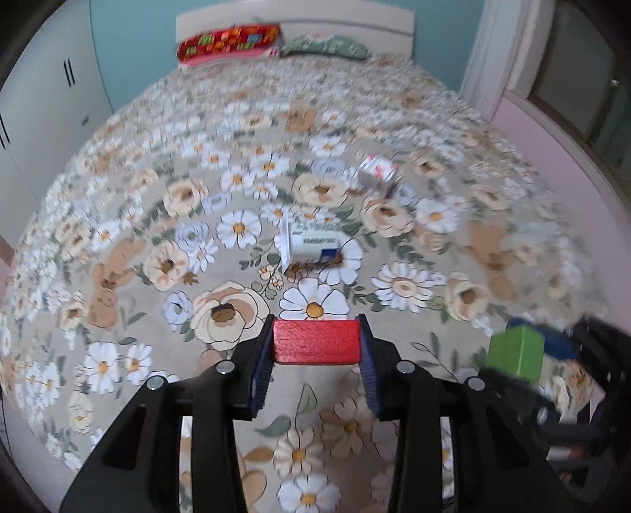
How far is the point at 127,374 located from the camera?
205 millimetres

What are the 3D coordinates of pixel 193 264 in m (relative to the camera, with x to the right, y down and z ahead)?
(-0.168, 0.002, 0.294)

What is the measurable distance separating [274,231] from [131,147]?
0.602 m

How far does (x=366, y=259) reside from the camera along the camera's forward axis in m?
0.316

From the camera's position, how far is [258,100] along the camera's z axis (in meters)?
0.621

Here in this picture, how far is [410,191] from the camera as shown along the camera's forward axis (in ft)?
1.307

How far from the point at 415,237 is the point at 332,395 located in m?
0.249

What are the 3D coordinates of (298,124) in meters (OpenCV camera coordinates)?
(-0.048, -0.329, 0.510)

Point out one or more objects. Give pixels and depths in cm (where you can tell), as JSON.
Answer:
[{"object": "green pillow", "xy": [325, 45]}, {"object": "red pillow", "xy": [229, 41]}, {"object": "flowered bedspread", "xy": [237, 166], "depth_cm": 40.5}, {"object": "white yogurt cup", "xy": [312, 244], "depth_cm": 27.0}, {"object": "red block", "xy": [315, 342], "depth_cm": 10.2}]

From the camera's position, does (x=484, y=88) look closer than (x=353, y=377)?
No

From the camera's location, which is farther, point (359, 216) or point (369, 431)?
point (359, 216)

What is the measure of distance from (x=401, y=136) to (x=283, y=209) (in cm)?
38.1

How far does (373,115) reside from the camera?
1.889 ft

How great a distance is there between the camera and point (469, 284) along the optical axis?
29.3 centimetres

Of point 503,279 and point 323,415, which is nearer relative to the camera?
point 323,415

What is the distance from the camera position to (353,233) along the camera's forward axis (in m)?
0.336

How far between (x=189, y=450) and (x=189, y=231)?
0.967 feet

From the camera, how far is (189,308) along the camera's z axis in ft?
0.857
